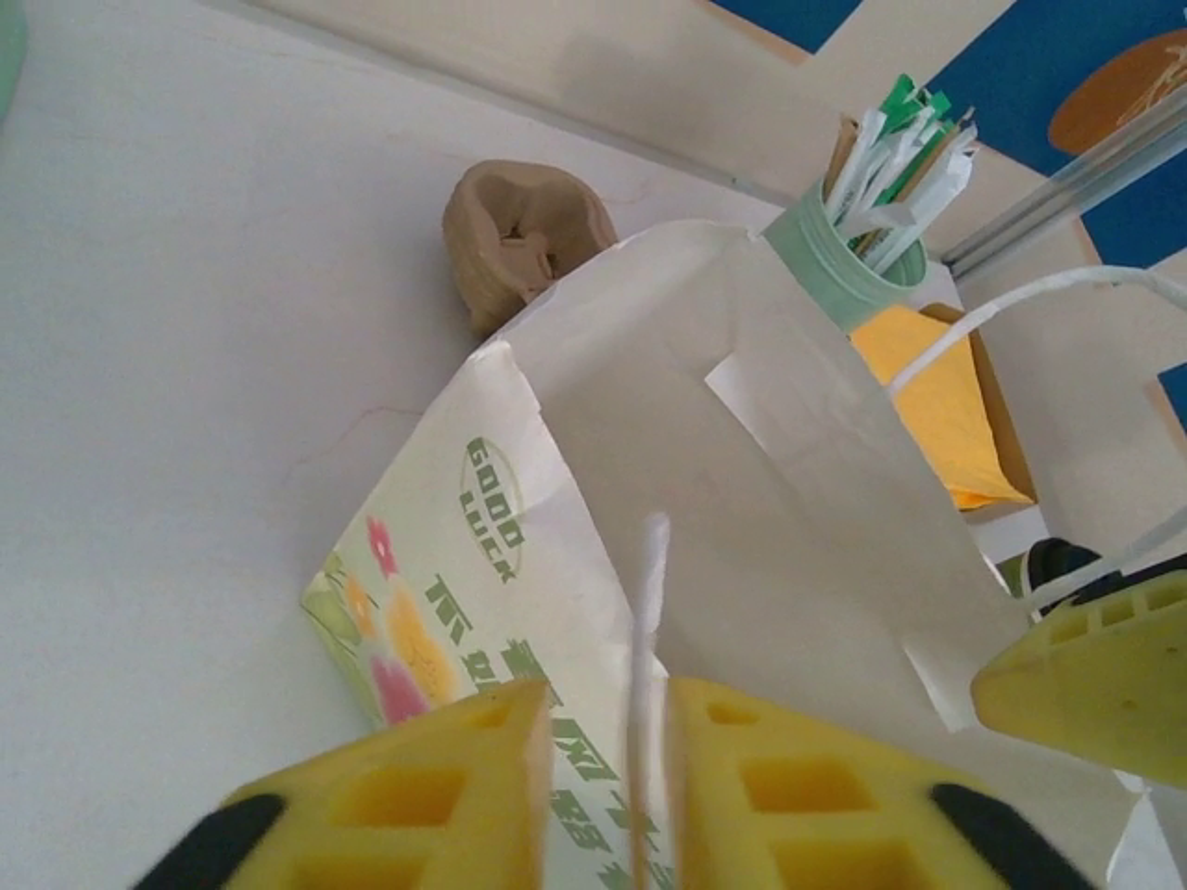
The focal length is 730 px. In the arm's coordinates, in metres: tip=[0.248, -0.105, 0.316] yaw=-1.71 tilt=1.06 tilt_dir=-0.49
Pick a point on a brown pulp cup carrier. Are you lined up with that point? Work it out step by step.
Brown pulp cup carrier: at (525, 223)
Going straight down, the gripper lands at: (260, 815)
Error right in the image: about 0.088 m
Error up in the image: about 0.354 m
Image right, in the arm's axes = (cos(yaw), sin(yaw)) = (cos(-1.71), sin(-1.71)) = (-0.139, -0.990)
Image up, in the arm's axes = (-sin(yaw), cos(yaw)) = (0.990, -0.139)
Move = error right * image right + error up * image up = 0.088 * (-0.139, -0.990) + 0.354 * (0.990, -0.139) = (0.338, -0.136) m
New position = tip + move = (0.248, -0.105) + (0.338, -0.136) = (0.586, -0.241) m
Length of the move = sqrt(0.338^2 + (-0.136)^2) = 0.364 m
Lined up (within 0.02 m)? 0.364 >= 0.02, so no
